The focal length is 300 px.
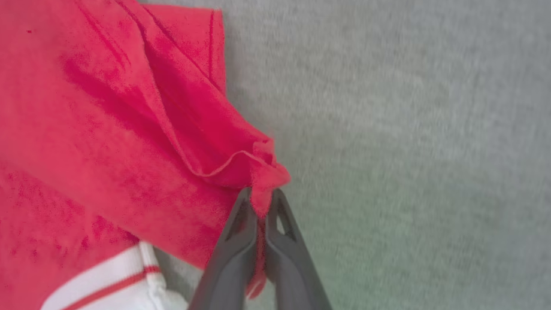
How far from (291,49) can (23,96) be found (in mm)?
121

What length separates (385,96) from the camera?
129 mm

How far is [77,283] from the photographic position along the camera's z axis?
0.119 m

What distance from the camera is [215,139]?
0.121 m

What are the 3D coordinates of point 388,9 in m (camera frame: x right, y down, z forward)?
(0.049, -0.064, 0.131)

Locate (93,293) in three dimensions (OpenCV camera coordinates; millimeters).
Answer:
(-73, 56, 117)

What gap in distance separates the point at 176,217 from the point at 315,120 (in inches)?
2.77

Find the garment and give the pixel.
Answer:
(263, 169)

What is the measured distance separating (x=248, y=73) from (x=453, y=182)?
9.7 cm

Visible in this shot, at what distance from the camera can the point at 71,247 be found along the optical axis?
126 mm

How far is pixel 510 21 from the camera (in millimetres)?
131

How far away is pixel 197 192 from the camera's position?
12.1 centimetres

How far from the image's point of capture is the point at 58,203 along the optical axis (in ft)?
0.420

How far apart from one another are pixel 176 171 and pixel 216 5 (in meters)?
0.077

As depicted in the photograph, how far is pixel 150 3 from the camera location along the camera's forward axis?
12.7 cm
